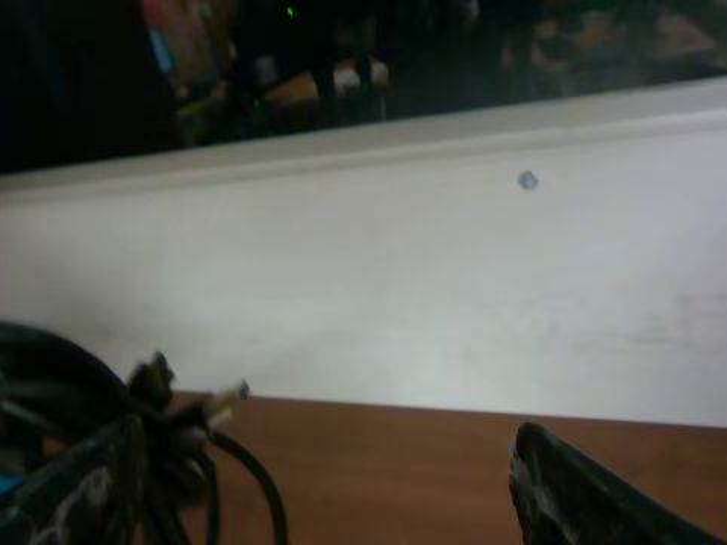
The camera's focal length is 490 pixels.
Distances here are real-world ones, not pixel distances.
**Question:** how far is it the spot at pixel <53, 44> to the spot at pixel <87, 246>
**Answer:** 26.8 centimetres.

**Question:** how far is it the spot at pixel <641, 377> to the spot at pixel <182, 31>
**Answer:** 66.6 centimetres.

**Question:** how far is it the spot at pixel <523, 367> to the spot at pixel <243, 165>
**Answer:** 41.8 centimetres.

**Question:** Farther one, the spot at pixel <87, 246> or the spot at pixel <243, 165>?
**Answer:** The spot at pixel <87, 246>.

